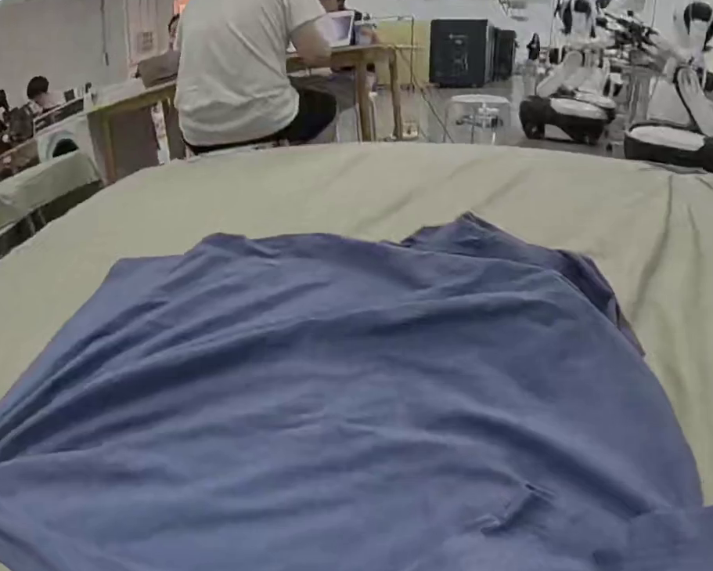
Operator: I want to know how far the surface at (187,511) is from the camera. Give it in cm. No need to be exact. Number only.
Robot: 24
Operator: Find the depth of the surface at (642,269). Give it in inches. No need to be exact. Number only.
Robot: 17
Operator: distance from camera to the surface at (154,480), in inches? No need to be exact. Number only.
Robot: 11
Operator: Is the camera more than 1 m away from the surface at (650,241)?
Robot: No.
